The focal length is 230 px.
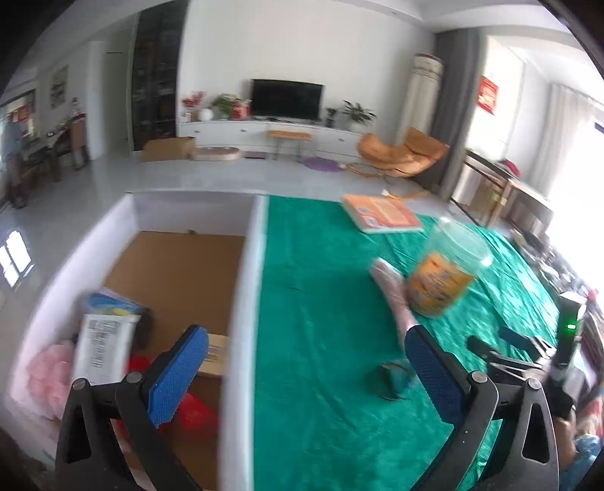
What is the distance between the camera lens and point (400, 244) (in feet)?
1.75

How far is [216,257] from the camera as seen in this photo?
412 millimetres

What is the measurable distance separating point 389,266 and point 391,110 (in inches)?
119.05

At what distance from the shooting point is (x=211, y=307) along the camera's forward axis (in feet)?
1.08

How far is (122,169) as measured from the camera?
2022 mm

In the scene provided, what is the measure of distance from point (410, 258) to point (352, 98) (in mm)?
2791

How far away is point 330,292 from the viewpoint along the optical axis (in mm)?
387

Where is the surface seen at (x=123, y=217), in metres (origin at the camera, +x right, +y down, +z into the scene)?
(-0.378, -0.087, 0.370)

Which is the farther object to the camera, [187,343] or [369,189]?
[369,189]

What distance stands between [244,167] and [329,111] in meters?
1.33

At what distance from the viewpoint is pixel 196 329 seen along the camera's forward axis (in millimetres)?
100

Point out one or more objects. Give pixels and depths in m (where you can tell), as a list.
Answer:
- white box (245,302)
- wipes packet (104,345)
- clear snack jar (445,276)
- green cloth (321,283): 0.401 m
- pink packet (392,298): 0.360 m
- orange book (381,213): 0.596 m

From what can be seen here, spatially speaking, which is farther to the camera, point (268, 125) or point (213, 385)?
point (268, 125)

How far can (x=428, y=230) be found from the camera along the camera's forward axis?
2.012 ft

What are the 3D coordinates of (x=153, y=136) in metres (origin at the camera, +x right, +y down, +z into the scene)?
(-2.059, -1.664, 2.334)

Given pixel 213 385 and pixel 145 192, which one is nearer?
pixel 213 385

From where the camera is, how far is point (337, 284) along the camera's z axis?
40.5cm

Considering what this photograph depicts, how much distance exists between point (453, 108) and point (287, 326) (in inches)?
116.59
